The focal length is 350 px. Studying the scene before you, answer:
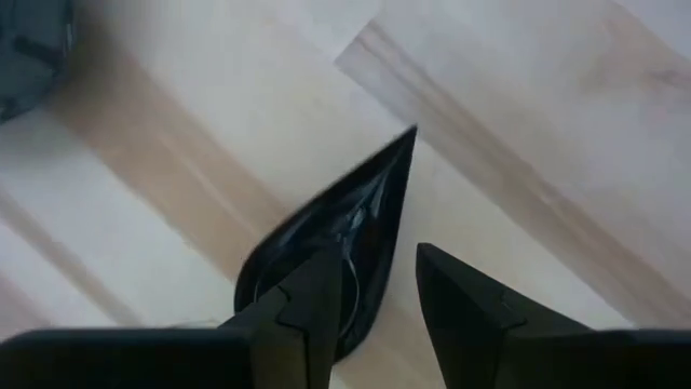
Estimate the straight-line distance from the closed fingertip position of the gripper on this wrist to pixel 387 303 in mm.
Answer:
39

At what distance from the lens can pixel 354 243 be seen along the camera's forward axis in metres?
0.119

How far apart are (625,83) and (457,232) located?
8.4cm

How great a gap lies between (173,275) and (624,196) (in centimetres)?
18.1

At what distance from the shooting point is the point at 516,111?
0.440 ft

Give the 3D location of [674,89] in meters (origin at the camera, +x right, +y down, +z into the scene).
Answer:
(0.122, -0.040, 0.130)

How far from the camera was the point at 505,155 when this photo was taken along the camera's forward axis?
13.5 cm

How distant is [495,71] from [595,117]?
0.041m

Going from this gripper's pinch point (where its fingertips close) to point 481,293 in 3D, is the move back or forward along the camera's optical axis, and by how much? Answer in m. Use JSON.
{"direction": "back", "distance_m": 0.038}

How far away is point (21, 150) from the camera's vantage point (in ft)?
0.489

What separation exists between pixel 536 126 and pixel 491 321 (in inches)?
3.87

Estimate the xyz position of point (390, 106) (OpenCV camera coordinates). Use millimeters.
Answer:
(18, -35, 138)

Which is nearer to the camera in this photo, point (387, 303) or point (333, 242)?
point (333, 242)

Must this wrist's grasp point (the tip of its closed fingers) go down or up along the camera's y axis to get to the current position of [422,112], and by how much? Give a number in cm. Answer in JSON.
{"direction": "up", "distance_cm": 5.1}

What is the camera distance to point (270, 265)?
12.0 cm

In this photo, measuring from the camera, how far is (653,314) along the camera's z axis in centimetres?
13.2

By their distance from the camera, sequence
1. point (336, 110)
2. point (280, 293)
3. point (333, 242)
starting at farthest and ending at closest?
point (336, 110) > point (333, 242) > point (280, 293)

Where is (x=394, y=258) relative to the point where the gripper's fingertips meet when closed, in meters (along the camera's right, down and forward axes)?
(0.009, 0.006, 0.030)

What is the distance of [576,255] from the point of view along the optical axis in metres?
0.134

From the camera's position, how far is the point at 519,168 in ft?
0.441

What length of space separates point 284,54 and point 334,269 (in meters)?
0.094

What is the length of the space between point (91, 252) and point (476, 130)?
16.7cm

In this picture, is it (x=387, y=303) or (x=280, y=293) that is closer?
(x=280, y=293)

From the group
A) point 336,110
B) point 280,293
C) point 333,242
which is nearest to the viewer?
point 280,293

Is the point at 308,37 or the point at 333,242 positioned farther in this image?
the point at 308,37

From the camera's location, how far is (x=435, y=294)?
8.8 centimetres

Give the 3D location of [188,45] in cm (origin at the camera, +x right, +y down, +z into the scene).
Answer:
(-6.4, -6.1, 14.3)
